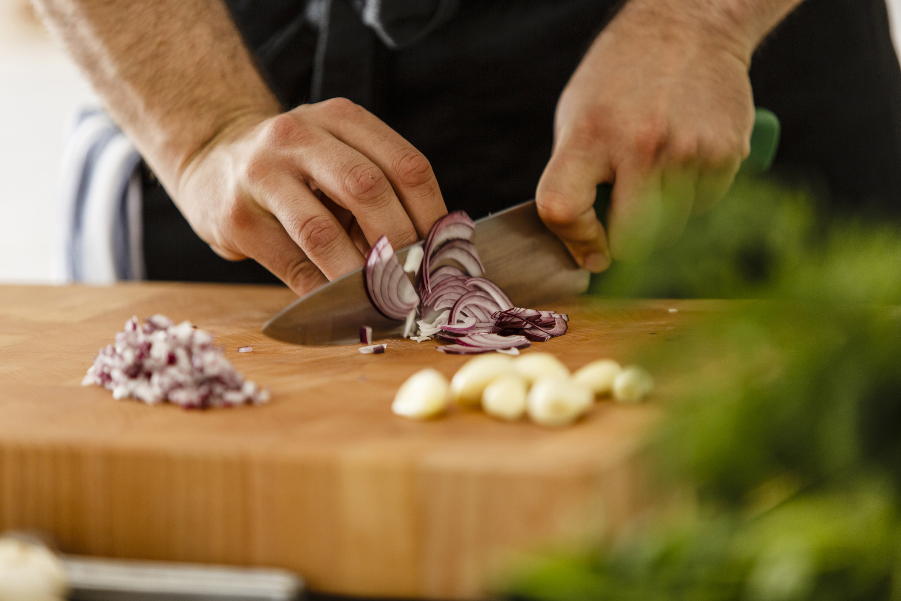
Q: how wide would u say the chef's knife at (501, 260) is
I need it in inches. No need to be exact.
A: Maybe 2 in.
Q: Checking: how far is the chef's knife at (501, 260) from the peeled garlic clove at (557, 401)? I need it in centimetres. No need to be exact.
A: Looks like 22 cm.
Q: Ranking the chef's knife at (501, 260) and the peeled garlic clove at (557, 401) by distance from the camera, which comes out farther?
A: The farther one is the chef's knife.
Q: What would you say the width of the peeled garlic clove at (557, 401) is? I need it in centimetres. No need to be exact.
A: roughly 2 cm
